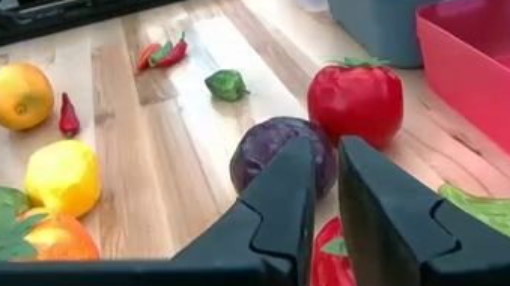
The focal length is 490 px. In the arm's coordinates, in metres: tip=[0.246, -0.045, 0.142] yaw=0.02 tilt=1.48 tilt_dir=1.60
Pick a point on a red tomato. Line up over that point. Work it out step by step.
Red tomato: pixel (354, 98)
Where the gripper would land: below the picture
Gap right in the picture ~ 0.025 m
Gap up in the picture ~ 0.195 m
Picture right, in the arm's axes = (cos(yaw), sin(yaw)) = (cos(0.02), sin(0.02)) = (1.000, 0.020)
Picture up, in the arm's axes = (-sin(yaw), cos(yaw)) = (-0.020, 1.000)
Move = gap right * picture right + gap up * picture up = 0.025 * (1.000, 0.020) + 0.195 * (-0.020, 1.000) = (0.021, 0.196) m
Target = tip + move = (0.246, -0.045) + (0.021, 0.196) = (0.267, 0.151) m
Length of the move = sqrt(0.021**2 + 0.196**2) = 0.197 m
Already lined up (within 0.02 m)? 0.197 >= 0.02, so no
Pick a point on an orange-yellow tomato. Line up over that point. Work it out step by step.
Orange-yellow tomato: pixel (59, 238)
Where the gripper would land: below the picture
Gap right in the picture ~ -0.136 m
Gap up in the picture ~ 0.094 m
Picture right, in the arm's axes = (cos(yaw), sin(yaw)) = (cos(0.02), sin(0.02)) = (1.000, 0.020)
Picture up, in the arm's axes = (-sin(yaw), cos(yaw)) = (-0.020, 1.000)
Move = gap right * picture right + gap up * picture up = -0.136 * (1.000, 0.020) + 0.094 * (-0.020, 1.000) = (-0.138, 0.091) m
Target = tip + move = (0.246, -0.045) + (-0.138, 0.091) = (0.108, 0.046) m
Length of the move = sqrt((-0.138)**2 + 0.091**2) = 0.165 m
Already lined up (within 0.02 m)? 0.165 >= 0.02, so no
